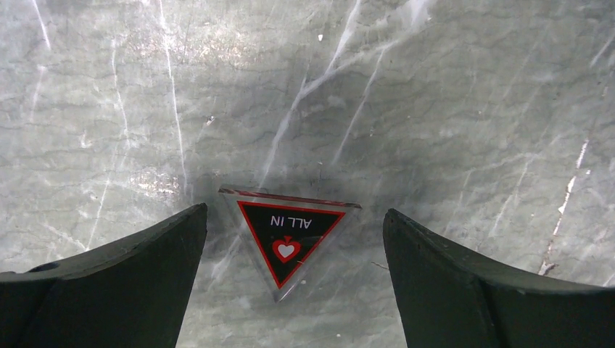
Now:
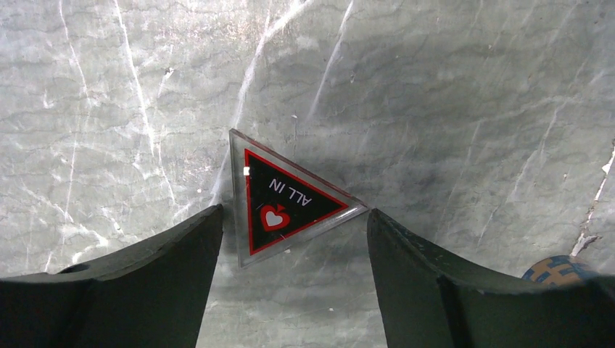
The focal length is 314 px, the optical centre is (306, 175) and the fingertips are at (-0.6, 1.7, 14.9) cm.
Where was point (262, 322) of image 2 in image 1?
out of view
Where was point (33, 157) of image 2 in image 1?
[61, 194]
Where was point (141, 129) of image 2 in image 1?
[176, 170]
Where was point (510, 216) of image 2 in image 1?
[490, 248]
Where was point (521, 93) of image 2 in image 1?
[501, 149]
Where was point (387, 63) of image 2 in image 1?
[400, 121]
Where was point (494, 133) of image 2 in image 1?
[481, 180]
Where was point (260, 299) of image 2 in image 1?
[274, 328]
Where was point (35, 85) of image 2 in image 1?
[75, 126]
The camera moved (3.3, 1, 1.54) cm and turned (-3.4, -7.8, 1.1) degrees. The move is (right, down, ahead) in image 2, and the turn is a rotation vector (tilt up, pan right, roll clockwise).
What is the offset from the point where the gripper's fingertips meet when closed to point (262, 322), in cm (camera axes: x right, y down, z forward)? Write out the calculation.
Match in image 1: out of view, so can't triangulate
Depth ~ 17.6 cm
Right of the camera = (x - centre x) * depth / focal length = (262 - 306) * 17.6 / 314 = -2.5 cm
Down from the camera = (y - centre y) * depth / focal length = (322 - 175) * 17.6 / 314 = 8.2 cm
From the fingertips = (right, down, depth) - fingertips = (-2.5, 8.2, 17.6) - (-0.6, 1.7, 14.9) = (-1.9, 6.5, 2.7) cm
Would the fingertips close on that exact spot? no
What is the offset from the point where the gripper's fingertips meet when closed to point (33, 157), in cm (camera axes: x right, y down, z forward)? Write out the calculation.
Match in image 1: (61, 194)
Lens distortion: small
With the camera's turn undone = (61, 194) rotated by (3.4, 7.8, -1.1) degrees = (124, 178)
Disparity in x = 124 - 33 = 91 px
Pixels from centre = 124 - 306 = -182 px
Depth = (focal length * move right - pixels from centre * move ahead) / disparity = (314 * 3.3 - (-182) * 1.54) / 91 = (1036.2 - (-280.28)) / 91 = 1316.48 / 91 = 14.5 cm
Right of the camera ~ -12.8 cm
Down from the camera ~ -0.9 cm
From the fingertips = (right, down, depth) - fingertips = (-12.8, -0.9, 14.5) - (-0.6, 1.7, 14.9) = (-12.2, -2.6, -0.4) cm
Would the fingertips close on that exact spot? no
